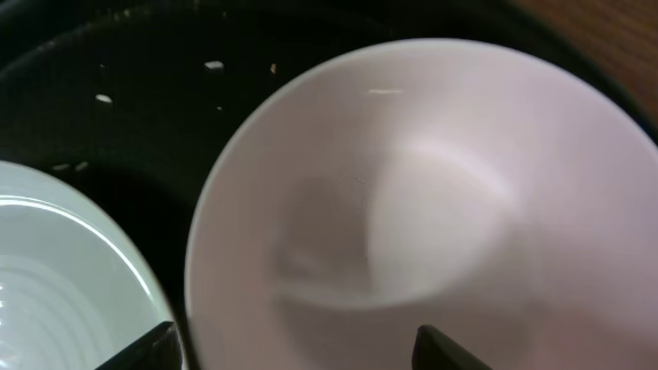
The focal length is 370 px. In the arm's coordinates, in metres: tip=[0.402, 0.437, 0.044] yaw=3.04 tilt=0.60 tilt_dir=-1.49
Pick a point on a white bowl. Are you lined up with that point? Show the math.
White bowl: at (433, 193)
Spot straight below the gripper: (304, 319)
Gap right in the picture ≈ 0.047 m
Gap up in the picture ≈ 0.045 m
Picture right, in the arm's axes = (cos(yaw), sin(yaw)) = (cos(3.04), sin(3.04)) = (-0.995, 0.101)
Picture up, in the arm's axes = (-sin(yaw), cos(yaw)) = (-0.101, -0.995)
Move = gap right * picture right + gap up * picture up = 0.047 * (-0.995, 0.101) + 0.045 * (-0.101, -0.995) = (-0.051, -0.040) m
Goal = tip + move = (0.402, 0.437) + (-0.051, -0.040) = (0.351, 0.397) m
Distance to move = sqrt((-0.051)^2 + (-0.040)^2) = 0.065 m
Lined up (within 0.02 m)? 0.065 >= 0.02, so no
